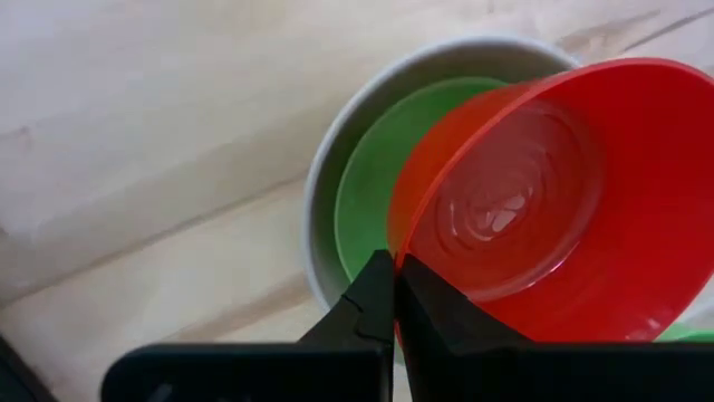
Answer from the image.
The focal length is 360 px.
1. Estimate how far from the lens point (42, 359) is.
7.7 in
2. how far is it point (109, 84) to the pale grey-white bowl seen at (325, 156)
4.8 in
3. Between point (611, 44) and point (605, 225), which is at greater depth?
point (611, 44)
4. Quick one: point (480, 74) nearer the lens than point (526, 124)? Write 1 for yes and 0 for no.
0
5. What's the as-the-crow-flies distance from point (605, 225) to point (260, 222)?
6.6 in
